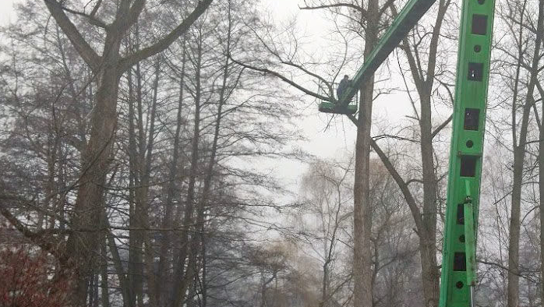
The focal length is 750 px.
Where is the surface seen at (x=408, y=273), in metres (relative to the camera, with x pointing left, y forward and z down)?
(-8.08, 43.66, 7.11)

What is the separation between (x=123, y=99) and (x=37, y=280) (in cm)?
1486

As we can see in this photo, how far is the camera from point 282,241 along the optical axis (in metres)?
32.3

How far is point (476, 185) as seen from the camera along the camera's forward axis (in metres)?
12.1

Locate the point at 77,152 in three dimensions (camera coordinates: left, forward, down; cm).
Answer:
(490, 1997, -2)

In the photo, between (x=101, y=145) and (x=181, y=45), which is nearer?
(x=101, y=145)

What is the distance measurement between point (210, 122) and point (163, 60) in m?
2.89

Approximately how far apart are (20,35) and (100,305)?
1168cm

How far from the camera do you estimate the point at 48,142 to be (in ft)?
49.8

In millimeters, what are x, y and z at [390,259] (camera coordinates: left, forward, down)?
(-5512, 34357, 4894)

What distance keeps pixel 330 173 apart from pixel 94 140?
29.3 meters

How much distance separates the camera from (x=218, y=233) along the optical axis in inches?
787

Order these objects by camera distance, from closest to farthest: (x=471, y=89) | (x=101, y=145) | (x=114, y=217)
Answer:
1. (x=471, y=89)
2. (x=101, y=145)
3. (x=114, y=217)

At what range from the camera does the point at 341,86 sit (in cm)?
1785

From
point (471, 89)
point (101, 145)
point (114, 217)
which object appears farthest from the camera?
point (114, 217)

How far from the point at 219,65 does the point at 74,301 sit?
16275 mm

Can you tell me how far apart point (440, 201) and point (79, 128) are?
14.9m

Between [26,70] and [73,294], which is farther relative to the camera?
[26,70]

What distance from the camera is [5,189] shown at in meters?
14.3

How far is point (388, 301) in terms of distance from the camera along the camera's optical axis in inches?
1712

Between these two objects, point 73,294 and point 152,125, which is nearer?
point 73,294

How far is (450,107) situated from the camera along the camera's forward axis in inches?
889

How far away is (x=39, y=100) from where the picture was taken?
1866 cm
